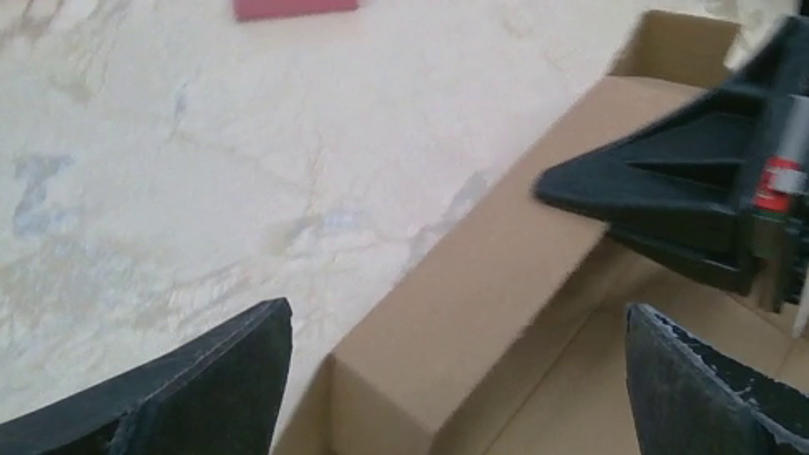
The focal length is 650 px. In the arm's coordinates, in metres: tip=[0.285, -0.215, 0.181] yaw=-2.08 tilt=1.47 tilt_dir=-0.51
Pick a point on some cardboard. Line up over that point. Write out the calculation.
Cardboard: at (474, 389)
Spot straight below the gripper: (454, 419)
Error right in the image ≈ 0.006 m
Error up in the image ≈ 0.010 m
Image right, in the arm's axes = (cos(yaw), sin(yaw)) = (cos(-2.08), sin(-2.08)) = (-0.487, -0.873)
Image up, in the arm's axes = (-sin(yaw), cos(yaw)) = (0.873, -0.487)
Move = error right × image right + error up × image up = 0.006 × (-0.487, -0.873) + 0.010 × (0.873, -0.487) = (0.006, -0.010) m
Target = tip + move = (0.285, -0.215) + (0.006, -0.010) = (0.291, -0.225) m
Length of the move = √(0.006² + (-0.010)²) = 0.012 m
Lined up already (within 0.02 m)? 0.012 < 0.02, so yes
